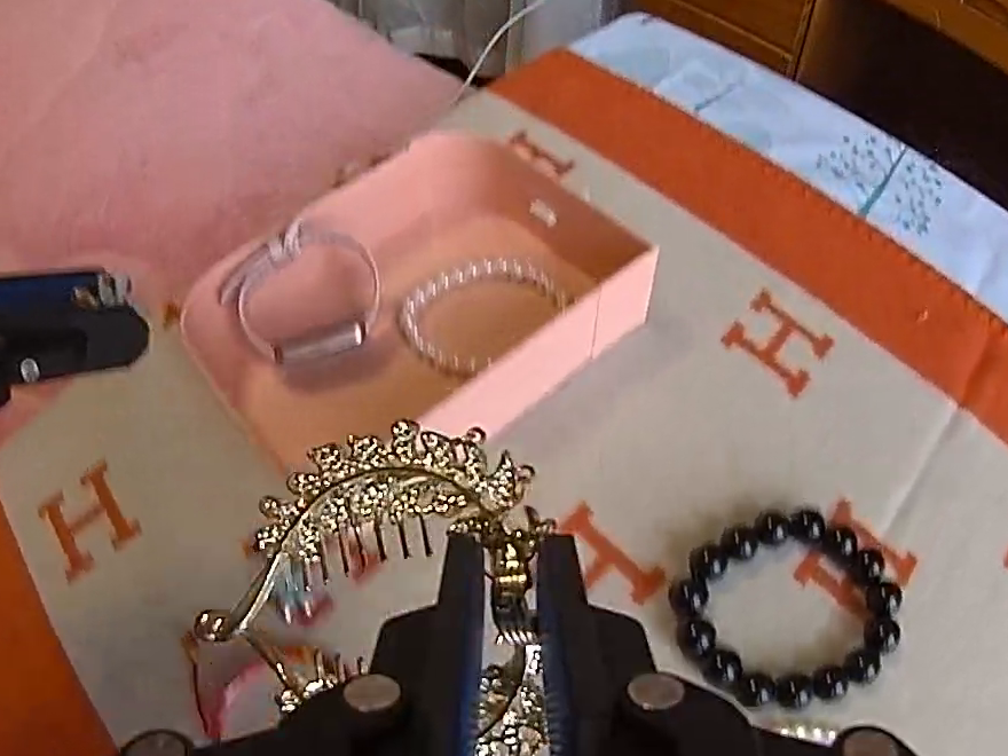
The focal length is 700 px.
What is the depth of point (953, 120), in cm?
95.3
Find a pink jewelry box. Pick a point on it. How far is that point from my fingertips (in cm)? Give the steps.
Where the fingertips would meet: pixel (513, 565), depth ≈ 12.9 cm
Pink jewelry box: pixel (450, 201), depth ≈ 36.4 cm
Forward = object depth − fingertip depth = 36.4 − 12.9 = 23.5 cm
Right of the fingertips ≈ -3.1 cm
Down from the fingertips ≈ -12.8 cm
Straight-line distance = √(forward² + right² + down²) = √(23.5² + (-3.1)² + (-12.8)²) = 26.9 cm
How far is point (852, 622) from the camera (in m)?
0.242
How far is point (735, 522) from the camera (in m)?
0.269
